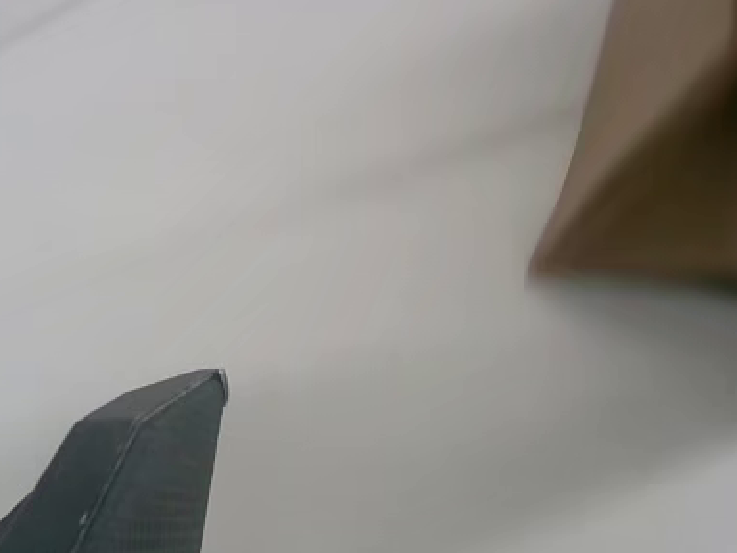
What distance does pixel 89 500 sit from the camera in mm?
63

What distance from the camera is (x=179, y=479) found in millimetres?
81

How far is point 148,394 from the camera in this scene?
8.5 centimetres

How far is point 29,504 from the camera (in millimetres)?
64
